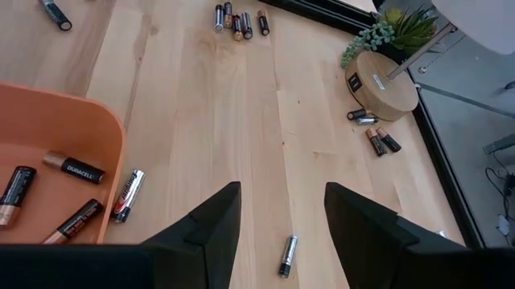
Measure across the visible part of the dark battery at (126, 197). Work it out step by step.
Actual span ≈ 4.9 cm
Edges: (116, 221), (138, 170)
Span in pixels = sqrt((138 - 116)^2 + (221 - 170)^2) = 56 px
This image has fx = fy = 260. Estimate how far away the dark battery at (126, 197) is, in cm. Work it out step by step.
Depth = focal length * actual span / span in pixels = 260 * 4.9 / 56 = 22.8 cm
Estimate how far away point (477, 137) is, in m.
2.19
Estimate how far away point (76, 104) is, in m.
0.20
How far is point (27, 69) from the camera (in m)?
0.27
